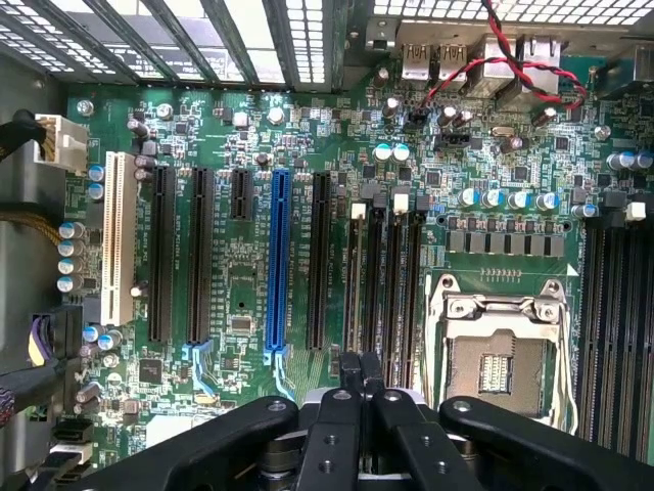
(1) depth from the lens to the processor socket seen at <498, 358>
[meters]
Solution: 0.209
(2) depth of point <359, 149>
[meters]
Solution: 0.209
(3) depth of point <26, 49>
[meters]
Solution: 0.172
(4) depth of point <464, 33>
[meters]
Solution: 0.178
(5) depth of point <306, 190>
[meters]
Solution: 0.210
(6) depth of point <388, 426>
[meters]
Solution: 0.096
